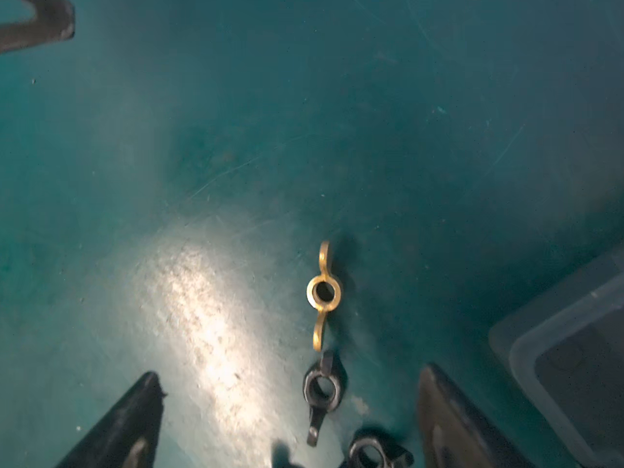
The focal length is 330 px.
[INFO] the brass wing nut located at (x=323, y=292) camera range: 17.7 cm
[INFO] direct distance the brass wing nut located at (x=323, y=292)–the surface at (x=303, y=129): 8.9 cm
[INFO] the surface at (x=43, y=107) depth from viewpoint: 22.3 cm
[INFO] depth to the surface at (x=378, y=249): 18.0 cm
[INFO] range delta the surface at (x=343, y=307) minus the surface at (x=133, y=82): -3.4 cm
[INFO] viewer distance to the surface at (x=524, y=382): 12.5 cm
